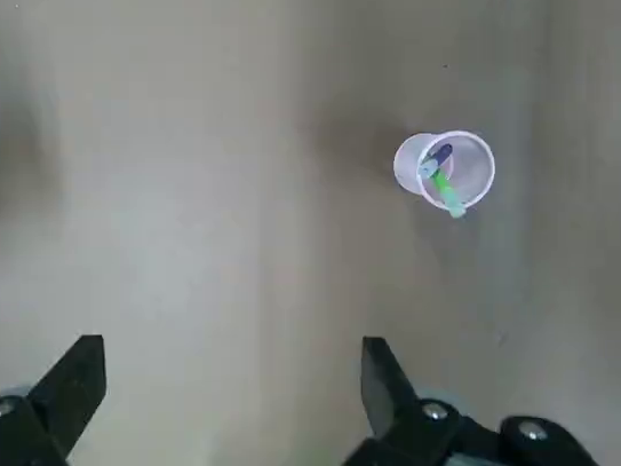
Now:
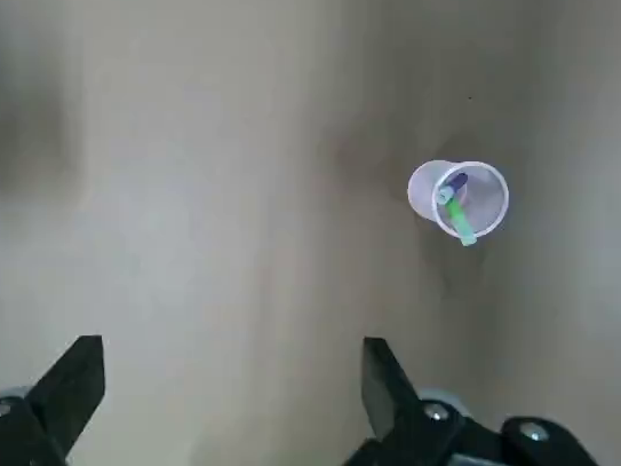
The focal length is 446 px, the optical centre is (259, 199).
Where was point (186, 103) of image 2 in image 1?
[160, 105]
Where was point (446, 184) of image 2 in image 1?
[430, 157]
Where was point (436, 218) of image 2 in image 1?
[422, 192]
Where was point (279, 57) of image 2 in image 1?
[248, 48]
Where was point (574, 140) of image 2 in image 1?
[558, 97]
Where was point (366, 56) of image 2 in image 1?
[336, 37]
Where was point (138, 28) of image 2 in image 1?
[102, 35]
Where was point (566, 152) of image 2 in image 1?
[551, 111]
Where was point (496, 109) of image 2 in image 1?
[475, 75]
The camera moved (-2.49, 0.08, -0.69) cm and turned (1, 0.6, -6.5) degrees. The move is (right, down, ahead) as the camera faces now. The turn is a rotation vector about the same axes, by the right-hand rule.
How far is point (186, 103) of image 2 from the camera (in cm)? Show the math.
In image 1: (160, 105)
Lens distortion: small
Without the rotation = (160, 105) rotated by (-1, -0.6, 6.5) degrees = (166, 102)
Shift in x = 166 − 186 = -20 px
Pixels from centre = 166 − 259 = -93 px
Depth = (focal length × move right − pixels from centre × move ahead) / shift = (446 × (-2.49) − (-93) × (-0.69)) / (-20) = (-1110.54 − 64.17) / (-20) = -1174.71 / (-20) = 58.7 cm
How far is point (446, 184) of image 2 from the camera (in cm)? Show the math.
In image 1: (430, 157)
Lens distortion: small
Without the rotation = (430, 157) rotated by (-1, -0.6, 6.5) degrees = (428, 184)
Shift in x = 428 − 446 = -18 px
Pixels from centre = 428 − 259 = 169 px
Depth = (focal length × move right − pixels from centre × move ahead) / shift = (446 × (-2.49) − 169 × (-0.69)) / (-18) = (-1110.54 − (-116.61)) / (-18) = -993.93 / (-18) = 55.2 cm
